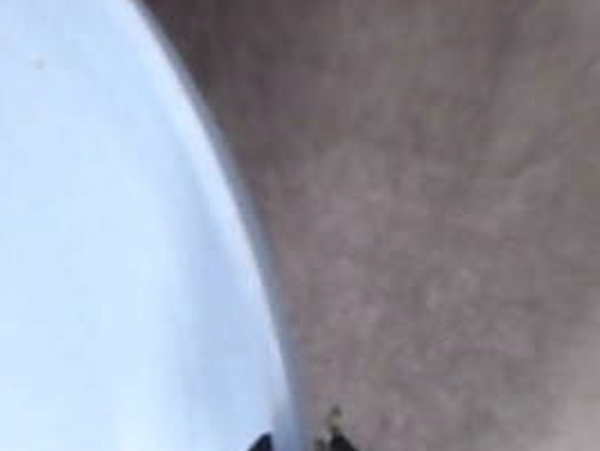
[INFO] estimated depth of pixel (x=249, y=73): 224 mm
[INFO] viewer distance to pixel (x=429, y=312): 215 mm
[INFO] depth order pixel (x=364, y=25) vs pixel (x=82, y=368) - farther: pixel (x=364, y=25)
